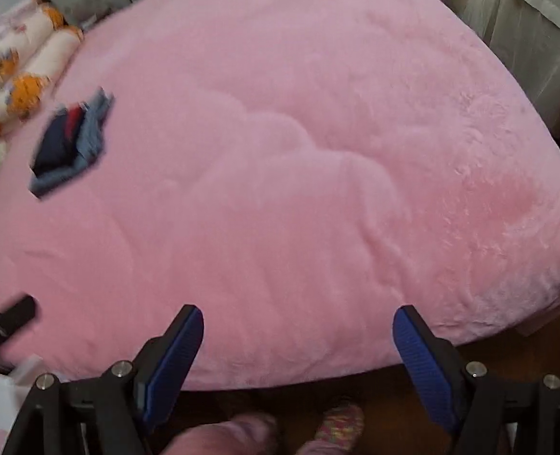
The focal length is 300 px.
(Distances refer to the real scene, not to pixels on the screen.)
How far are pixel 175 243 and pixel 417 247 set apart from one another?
1.146 ft

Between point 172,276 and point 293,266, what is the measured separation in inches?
7.25

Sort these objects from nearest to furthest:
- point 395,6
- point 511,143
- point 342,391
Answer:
1. point 511,143
2. point 395,6
3. point 342,391

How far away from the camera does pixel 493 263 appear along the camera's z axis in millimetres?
315

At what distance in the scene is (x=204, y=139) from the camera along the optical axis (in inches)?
20.10

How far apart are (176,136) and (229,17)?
47.5 cm

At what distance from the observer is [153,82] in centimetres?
65.0

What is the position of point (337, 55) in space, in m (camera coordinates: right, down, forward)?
(0.112, -0.349, 0.519)

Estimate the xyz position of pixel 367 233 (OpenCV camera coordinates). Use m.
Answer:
(0.113, 0.008, 0.373)

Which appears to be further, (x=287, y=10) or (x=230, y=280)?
(x=287, y=10)

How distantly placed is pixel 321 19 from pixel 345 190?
500 mm

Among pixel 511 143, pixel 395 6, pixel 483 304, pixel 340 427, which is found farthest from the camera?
pixel 340 427

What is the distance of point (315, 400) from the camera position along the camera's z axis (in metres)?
0.750

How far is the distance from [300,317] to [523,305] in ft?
1.059

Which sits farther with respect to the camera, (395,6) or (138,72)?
(138,72)

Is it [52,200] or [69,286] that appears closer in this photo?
[69,286]

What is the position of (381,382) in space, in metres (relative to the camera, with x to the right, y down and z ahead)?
(0.283, 0.444, 0.730)

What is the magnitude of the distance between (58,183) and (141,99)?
30.0 cm

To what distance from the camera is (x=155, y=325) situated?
1.310 ft

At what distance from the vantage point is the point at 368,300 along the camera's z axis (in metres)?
0.347

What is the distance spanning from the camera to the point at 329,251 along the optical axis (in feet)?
1.242

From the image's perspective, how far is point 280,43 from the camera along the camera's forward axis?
581 millimetres

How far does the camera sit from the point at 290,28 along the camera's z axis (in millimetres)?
602
